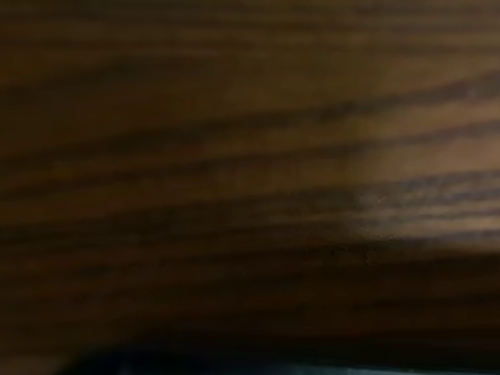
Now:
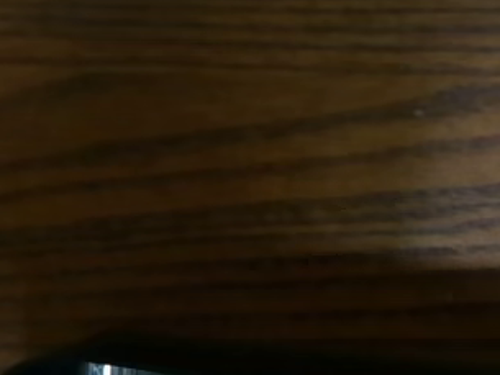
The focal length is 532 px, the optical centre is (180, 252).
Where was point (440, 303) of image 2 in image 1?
[498, 288]
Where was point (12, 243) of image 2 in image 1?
[43, 239]
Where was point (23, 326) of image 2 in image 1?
[55, 329]
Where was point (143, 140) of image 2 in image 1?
[186, 125]
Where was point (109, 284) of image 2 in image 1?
[149, 279]
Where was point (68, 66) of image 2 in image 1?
[104, 50]
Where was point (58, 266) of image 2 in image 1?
[93, 262]
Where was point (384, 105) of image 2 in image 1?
[435, 86]
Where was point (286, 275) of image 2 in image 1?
[338, 264]
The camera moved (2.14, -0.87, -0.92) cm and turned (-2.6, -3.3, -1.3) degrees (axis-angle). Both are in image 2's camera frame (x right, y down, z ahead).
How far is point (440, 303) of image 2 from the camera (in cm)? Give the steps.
Match in image 1: (498, 288)
Lens distortion: small
Corrected for the turn = (498, 288) rotated by (2.6, 3.3, 1.3) degrees = (540, 272)
Parallax in x = 540 - 440 = 100 px
Pixels from centre = 540 - 180 = 360 px
Depth = (focal length * move right - pixels from centre * move ahead) / parallax = (532 * 2.14 - 360 * (-0.92)) / 100 = (1138.48 - (-331.2)) / 100 = 1469.68 / 100 = 14.7 cm
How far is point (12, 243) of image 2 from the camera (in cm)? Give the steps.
Match in image 1: (43, 239)
Lens distortion: small
Corrected for the turn = (43, 239) rotated by (2.6, 3.3, 1.3) degrees = (76, 212)
Parallax in x = 76 - 12 = 64 px
Pixels from centre = 76 - 180 = -104 px
Depth = (focal length * move right - pixels from centre * move ahead) / parallax = (532 * 2.14 - (-104) * (-0.92)) / 64 = (1138.48 - 95.68) / 64 = 1042.8 / 64 = 16.3 cm
